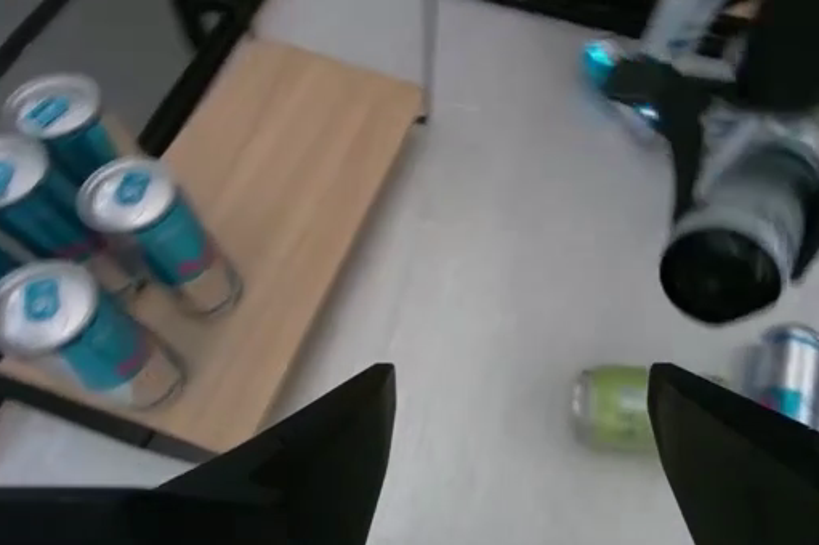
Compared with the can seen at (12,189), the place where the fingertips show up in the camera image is lower.
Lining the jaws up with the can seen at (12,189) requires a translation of 268 mm to the left and 12 mm up.
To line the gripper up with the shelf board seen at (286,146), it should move 184 mm to the left and 20 mm up.
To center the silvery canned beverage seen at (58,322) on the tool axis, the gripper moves 218 mm to the left and 47 mm down.
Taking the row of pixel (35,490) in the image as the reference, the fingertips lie above it.
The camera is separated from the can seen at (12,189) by 288 mm.
